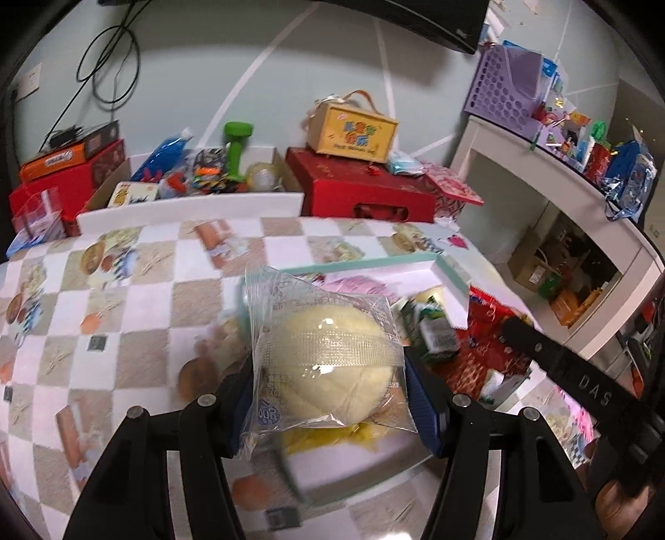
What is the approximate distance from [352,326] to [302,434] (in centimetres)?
11.1

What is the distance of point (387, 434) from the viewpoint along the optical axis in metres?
0.195

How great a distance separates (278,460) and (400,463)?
10.4 centimetres

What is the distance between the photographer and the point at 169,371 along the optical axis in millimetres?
191

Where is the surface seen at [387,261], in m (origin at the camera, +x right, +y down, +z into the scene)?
(0.076, -0.033, 0.342)

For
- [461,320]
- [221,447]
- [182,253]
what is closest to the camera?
[221,447]

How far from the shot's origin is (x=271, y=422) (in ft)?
0.295

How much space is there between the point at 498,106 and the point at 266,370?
0.897 m

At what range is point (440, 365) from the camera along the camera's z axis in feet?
0.762

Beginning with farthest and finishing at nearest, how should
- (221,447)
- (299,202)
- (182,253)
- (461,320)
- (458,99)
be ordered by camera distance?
1. (458,99)
2. (299,202)
3. (461,320)
4. (182,253)
5. (221,447)

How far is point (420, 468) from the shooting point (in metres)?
0.177

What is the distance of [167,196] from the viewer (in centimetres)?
43.7

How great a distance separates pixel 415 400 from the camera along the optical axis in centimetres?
8.9

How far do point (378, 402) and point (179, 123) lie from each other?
70.5 cm

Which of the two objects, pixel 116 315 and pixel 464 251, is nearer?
pixel 116 315

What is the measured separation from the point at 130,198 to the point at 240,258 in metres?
0.309

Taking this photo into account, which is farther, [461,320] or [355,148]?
[355,148]

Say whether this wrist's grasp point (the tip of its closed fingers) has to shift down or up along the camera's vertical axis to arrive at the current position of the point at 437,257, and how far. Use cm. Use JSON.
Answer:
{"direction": "up", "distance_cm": 7.9}

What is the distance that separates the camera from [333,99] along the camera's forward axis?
501mm

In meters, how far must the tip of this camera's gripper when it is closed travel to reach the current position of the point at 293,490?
0.128

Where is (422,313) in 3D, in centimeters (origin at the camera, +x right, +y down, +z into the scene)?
(9.3, 2.8, 24.9)

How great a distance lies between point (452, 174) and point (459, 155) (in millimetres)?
92

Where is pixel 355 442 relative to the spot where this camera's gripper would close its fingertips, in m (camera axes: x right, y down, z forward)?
(0.021, 0.098, 0.056)

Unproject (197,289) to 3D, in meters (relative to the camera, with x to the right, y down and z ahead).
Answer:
(-0.155, 0.004, 0.267)

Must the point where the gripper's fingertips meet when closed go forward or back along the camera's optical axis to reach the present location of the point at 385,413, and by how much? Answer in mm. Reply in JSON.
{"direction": "back", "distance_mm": 31}

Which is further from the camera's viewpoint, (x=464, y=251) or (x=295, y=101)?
(x=295, y=101)

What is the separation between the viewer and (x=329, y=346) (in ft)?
0.308
